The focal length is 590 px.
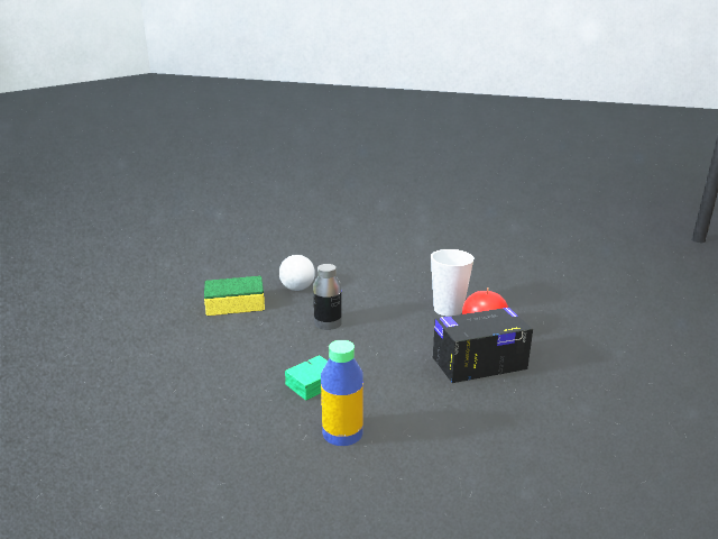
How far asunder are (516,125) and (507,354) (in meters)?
2.005

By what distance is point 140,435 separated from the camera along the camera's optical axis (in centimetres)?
75.7

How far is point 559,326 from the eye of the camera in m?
1.010

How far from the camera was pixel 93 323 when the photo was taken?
1018 millimetres

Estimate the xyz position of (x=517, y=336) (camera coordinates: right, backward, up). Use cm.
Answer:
(23.0, -85.9, -9.7)

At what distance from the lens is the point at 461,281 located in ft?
3.310

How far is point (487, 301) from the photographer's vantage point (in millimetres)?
951

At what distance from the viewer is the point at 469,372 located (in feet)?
2.819

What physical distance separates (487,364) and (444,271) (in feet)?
0.645

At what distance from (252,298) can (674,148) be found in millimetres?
1880

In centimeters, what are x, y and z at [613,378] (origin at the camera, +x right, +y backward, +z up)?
(37.2, -86.9, -16.0)

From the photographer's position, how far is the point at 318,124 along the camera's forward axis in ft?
8.791

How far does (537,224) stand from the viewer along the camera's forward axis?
58.04 inches

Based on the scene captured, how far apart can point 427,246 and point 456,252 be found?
28.7 cm

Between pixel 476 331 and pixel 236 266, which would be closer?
pixel 476 331

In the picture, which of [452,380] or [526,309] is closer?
[452,380]
